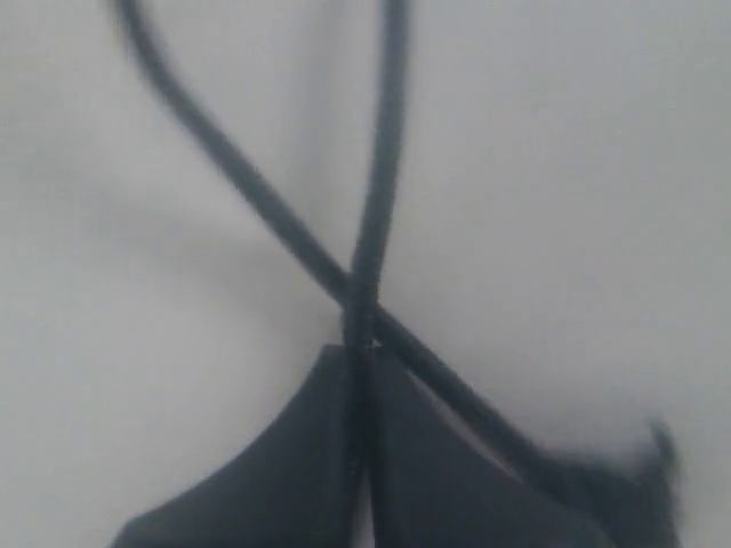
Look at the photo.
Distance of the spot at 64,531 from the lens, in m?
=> 0.126 metres
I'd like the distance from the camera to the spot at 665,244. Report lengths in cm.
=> 12.8 centimetres
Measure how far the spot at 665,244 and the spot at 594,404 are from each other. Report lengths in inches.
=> 1.6 inches
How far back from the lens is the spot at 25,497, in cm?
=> 12.8 centimetres
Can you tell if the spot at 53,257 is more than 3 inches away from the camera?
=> yes
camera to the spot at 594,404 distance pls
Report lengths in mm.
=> 126 millimetres
